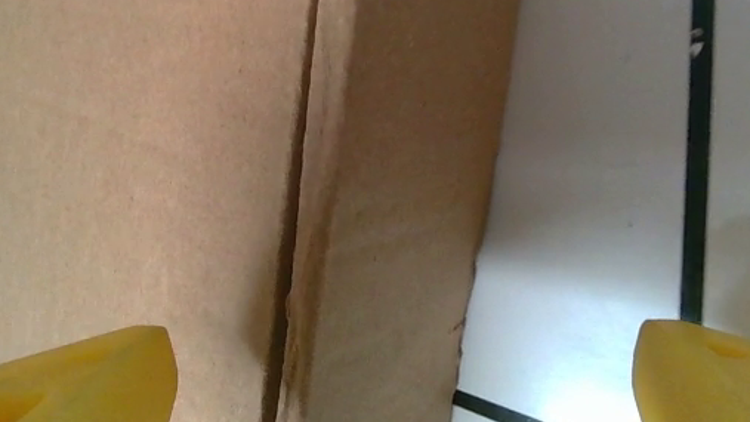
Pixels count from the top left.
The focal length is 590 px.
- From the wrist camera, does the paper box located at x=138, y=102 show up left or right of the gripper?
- Left
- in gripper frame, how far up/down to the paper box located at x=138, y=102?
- Up: 2.3 centimeters
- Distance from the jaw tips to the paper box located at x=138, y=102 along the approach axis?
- Approx. 4.8 centimeters
